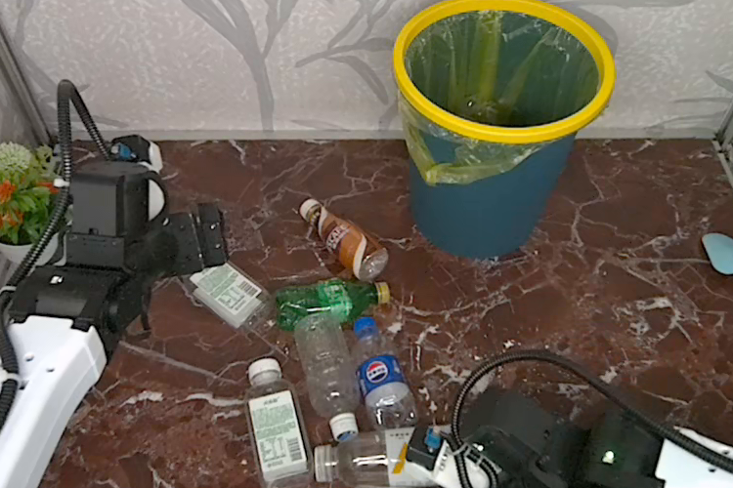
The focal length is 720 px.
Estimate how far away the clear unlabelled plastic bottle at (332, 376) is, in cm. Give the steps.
Actual size ≈ 17.0 cm
Edges: (319, 312), (346, 439)
Size in pixels = sqrt((346 - 319)^2 + (439 - 312)^2) = 130 px
Depth = focal length * actual size / size in pixels = 720 * 17.0 / 130 = 94.2 cm
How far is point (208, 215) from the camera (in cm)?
74.4
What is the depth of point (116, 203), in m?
0.595
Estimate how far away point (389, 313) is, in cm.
101.9
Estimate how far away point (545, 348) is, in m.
0.990
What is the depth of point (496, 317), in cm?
102.0
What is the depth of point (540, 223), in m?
1.121
